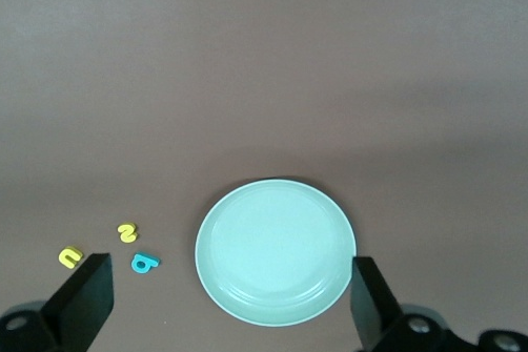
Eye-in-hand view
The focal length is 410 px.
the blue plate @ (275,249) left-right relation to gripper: right
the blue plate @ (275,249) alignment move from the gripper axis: right 1.2 inches; down 5.9 inches
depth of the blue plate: 20.4 inches
